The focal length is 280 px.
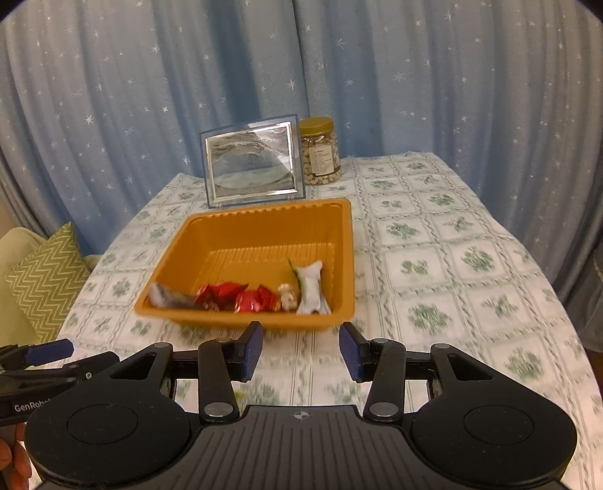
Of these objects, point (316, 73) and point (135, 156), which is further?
point (135, 156)

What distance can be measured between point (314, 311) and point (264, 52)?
612 mm

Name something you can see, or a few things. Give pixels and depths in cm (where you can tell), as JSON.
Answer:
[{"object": "small candy", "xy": [287, 296], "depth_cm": 35.1}, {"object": "green zigzag cushion", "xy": [46, 279]}, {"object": "orange tray", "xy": [264, 217], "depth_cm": 42.7}, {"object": "green-and-white packet", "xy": [310, 286], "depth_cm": 34.5}, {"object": "silver packet", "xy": [170, 297], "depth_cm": 31.4}]

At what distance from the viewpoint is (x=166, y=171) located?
803 mm

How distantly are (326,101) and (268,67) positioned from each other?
0.176 m

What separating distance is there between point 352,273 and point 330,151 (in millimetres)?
371

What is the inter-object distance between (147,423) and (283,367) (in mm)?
260

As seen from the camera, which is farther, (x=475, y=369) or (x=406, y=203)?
(x=406, y=203)

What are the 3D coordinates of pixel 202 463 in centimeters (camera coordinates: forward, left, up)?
(4.0, 1.8, -3.7)

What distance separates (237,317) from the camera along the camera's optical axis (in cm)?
27.9

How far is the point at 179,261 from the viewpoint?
399mm

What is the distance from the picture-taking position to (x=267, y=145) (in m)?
0.526

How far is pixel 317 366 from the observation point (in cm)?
28.7

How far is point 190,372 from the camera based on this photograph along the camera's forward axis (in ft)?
0.271

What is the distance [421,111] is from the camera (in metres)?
0.622

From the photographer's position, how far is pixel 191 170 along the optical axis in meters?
0.790

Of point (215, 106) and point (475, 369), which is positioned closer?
point (475, 369)

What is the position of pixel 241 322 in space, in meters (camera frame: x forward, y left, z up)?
(0.277, 0.061, -0.062)
